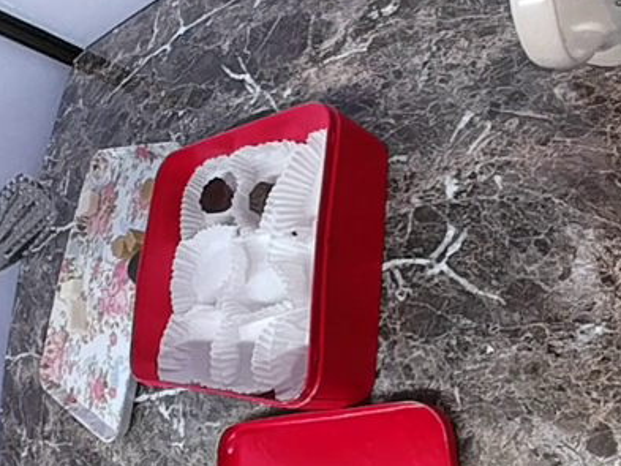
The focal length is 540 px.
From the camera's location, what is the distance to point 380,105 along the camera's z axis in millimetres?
371

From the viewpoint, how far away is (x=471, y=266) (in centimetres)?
29.6

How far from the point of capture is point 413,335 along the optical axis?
12.12 inches

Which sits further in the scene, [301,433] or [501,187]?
[301,433]

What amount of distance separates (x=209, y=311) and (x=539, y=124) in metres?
0.264

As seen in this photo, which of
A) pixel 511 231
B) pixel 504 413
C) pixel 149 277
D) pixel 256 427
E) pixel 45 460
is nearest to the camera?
pixel 504 413

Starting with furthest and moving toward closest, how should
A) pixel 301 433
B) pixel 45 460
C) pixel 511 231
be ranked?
1. pixel 45 460
2. pixel 301 433
3. pixel 511 231

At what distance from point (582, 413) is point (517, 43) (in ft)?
0.732

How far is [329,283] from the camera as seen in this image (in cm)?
29.5

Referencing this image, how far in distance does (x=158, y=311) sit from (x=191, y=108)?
223mm

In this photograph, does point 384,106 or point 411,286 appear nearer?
point 411,286

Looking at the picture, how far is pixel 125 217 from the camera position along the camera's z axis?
55.8 cm

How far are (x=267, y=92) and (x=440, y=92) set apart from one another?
6.78 inches

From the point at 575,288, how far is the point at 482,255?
5.8cm

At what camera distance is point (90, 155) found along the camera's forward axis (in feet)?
2.230

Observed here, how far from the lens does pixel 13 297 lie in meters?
0.793

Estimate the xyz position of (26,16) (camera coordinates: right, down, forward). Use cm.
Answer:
(-48.6, -37.1, 79.0)

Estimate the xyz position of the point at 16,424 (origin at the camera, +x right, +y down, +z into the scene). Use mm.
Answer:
(-423, 266, 663)

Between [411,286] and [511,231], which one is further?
[411,286]

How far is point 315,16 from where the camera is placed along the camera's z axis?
0.447 m

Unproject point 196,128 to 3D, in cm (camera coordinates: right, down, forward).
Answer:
(-11.1, -10.2, 51.7)

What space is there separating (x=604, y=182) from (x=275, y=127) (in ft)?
0.709

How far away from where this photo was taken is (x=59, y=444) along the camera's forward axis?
56.2 centimetres
